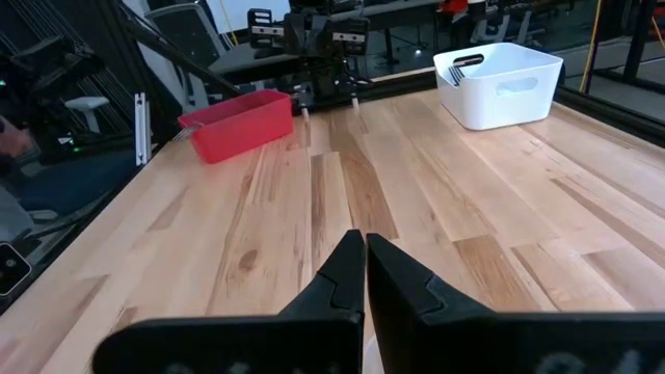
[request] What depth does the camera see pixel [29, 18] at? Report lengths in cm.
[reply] 222.1 centimeters
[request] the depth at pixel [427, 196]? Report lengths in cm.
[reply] 38.4 centimeters
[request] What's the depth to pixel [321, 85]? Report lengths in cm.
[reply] 70.3 centimeters
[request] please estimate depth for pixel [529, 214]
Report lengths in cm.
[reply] 32.8 centimeters
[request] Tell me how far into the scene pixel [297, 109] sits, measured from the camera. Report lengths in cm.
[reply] 71.4 centimeters
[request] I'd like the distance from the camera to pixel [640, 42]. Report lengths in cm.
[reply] 269.2 centimeters
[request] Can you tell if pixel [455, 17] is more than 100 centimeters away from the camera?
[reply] yes
